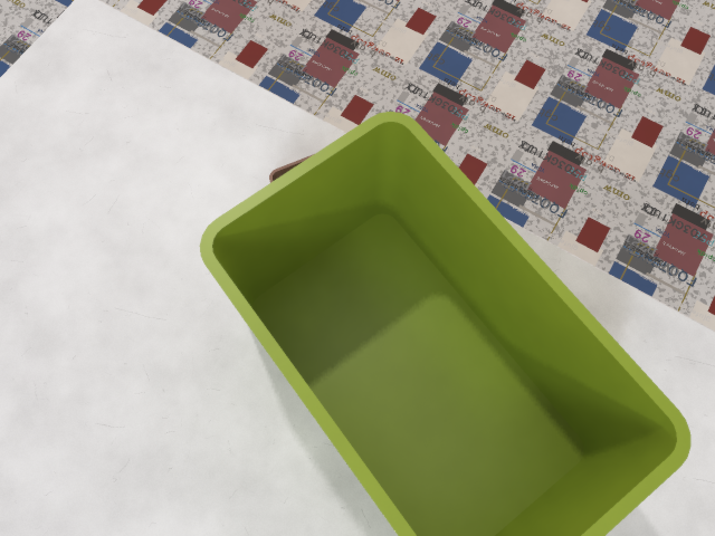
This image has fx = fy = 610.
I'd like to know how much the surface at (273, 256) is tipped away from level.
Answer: 90°
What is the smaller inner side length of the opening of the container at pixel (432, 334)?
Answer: 5.4 in
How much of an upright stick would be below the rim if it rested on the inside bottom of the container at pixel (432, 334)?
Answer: 5.3 in
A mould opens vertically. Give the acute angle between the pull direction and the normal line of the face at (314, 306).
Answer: 0°
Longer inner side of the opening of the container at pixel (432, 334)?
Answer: 9.3 in
